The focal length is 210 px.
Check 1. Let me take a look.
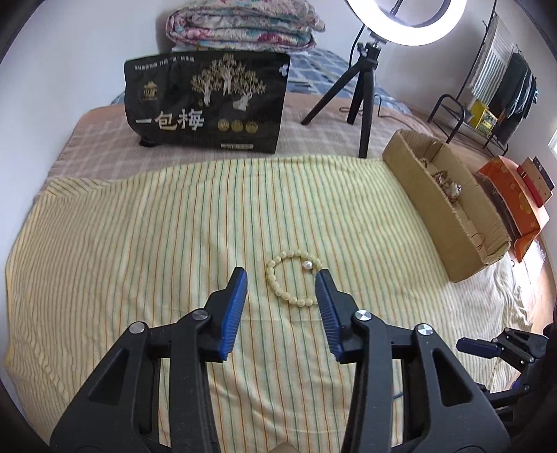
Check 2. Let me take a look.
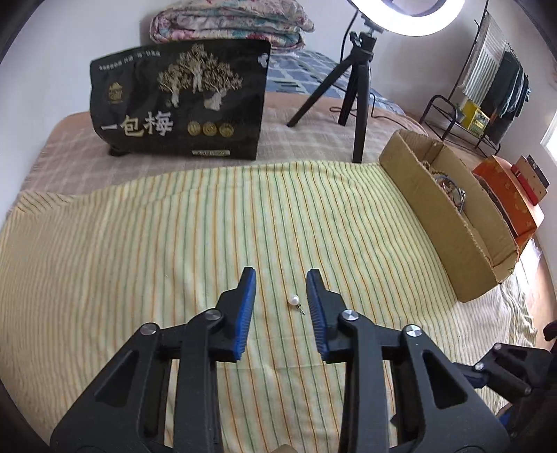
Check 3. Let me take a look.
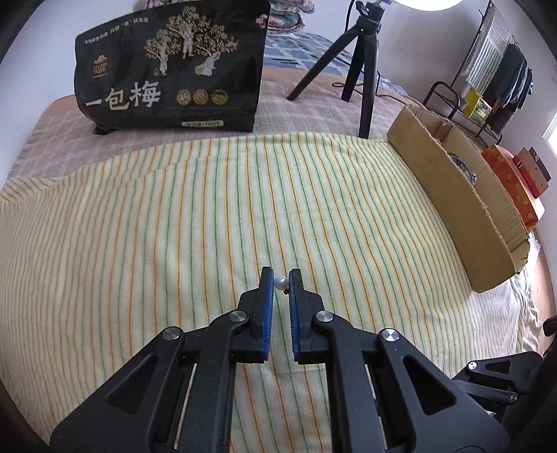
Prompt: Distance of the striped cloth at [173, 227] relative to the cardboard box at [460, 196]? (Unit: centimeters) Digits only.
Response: 27.7

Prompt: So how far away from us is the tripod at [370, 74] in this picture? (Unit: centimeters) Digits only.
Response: 21.3

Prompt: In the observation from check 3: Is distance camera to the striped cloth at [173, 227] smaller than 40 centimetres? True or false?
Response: true

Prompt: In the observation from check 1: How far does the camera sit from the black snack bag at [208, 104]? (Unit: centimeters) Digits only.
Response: 24.6

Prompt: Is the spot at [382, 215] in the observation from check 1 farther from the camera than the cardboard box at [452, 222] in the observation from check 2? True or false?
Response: true

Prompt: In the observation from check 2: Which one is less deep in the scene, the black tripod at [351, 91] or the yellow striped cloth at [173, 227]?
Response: yellow striped cloth

